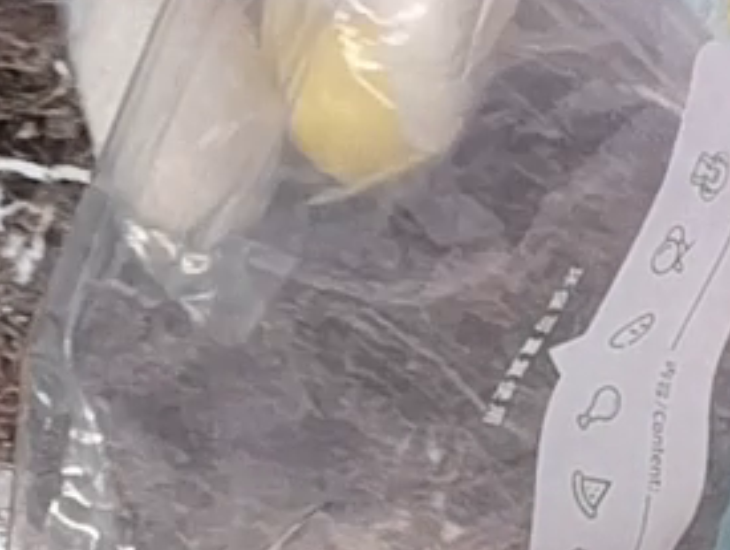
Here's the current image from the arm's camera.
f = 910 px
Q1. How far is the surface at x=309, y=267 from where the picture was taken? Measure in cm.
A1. About 25.4 centimetres.

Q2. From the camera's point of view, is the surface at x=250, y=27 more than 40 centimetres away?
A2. No.

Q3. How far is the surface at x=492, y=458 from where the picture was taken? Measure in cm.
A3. About 23.7 centimetres.

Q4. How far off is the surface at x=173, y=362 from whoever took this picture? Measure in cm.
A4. About 25.9 centimetres.

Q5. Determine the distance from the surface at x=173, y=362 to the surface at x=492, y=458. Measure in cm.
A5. About 9.4 centimetres.

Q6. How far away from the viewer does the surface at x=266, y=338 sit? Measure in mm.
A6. About 255 millimetres.

